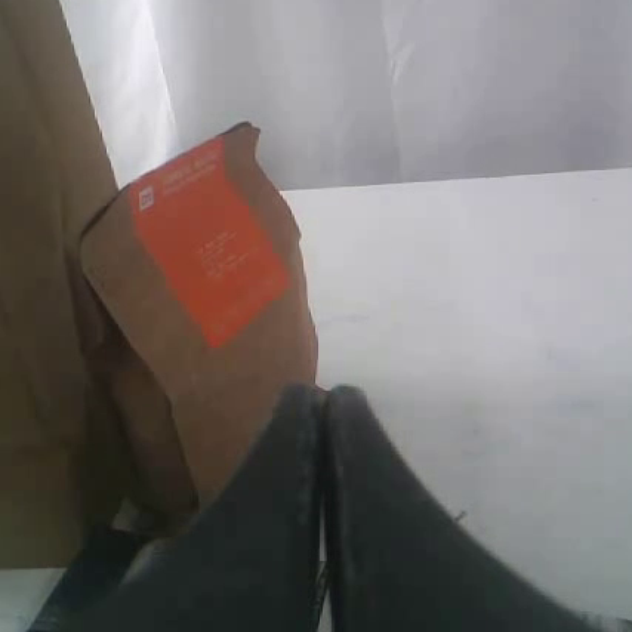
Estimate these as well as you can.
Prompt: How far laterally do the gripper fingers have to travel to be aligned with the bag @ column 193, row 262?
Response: left 57mm

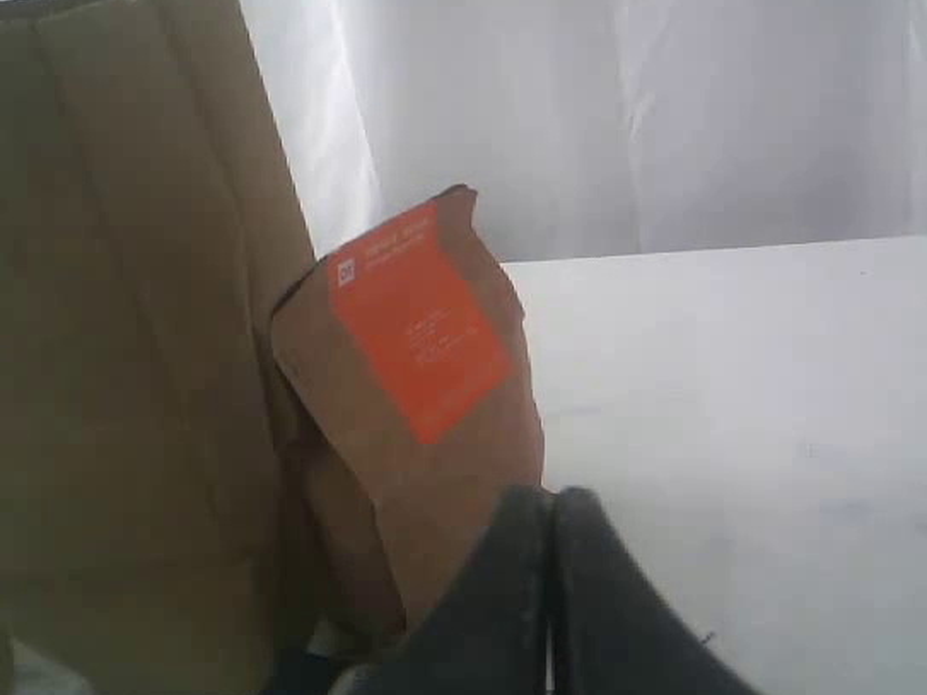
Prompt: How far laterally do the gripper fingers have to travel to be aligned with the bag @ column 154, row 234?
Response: left 129mm

